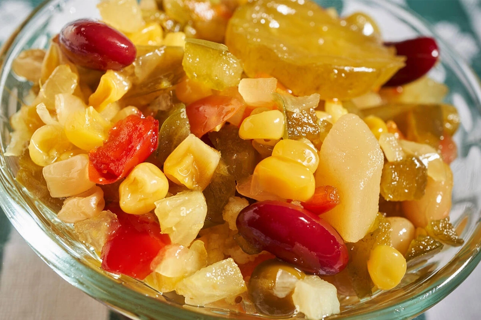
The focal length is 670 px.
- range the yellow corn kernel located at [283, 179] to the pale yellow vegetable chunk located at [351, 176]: 1 centimetre
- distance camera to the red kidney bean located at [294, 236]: 10 centimetres
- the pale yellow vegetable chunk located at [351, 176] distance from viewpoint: 10 centimetres
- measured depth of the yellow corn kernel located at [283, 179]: 10 centimetres
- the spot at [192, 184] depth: 10 centimetres
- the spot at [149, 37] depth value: 12 centimetres
